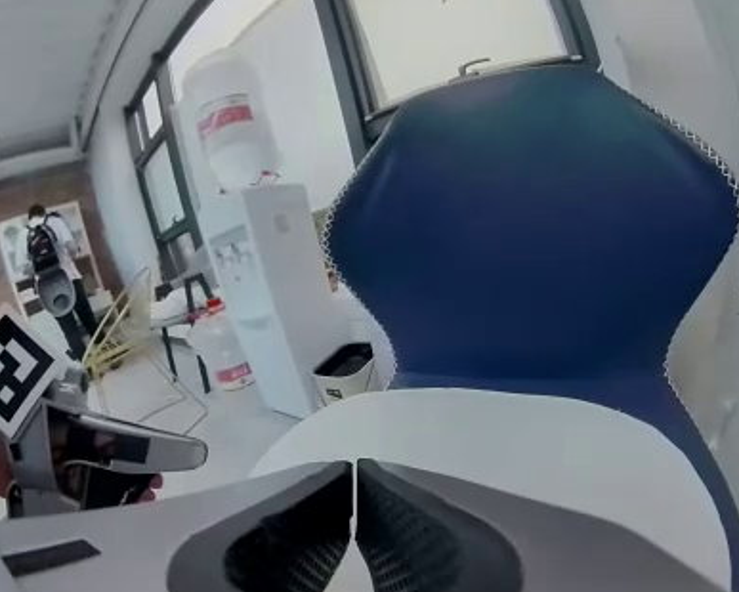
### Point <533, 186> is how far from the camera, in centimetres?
29.5 centimetres

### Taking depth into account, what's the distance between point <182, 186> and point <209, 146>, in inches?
70.7 inches

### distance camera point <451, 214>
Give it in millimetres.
336 millimetres

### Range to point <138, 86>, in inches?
84.7 inches

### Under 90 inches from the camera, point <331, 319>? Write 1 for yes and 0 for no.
1

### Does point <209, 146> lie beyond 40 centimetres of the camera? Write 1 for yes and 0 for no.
1

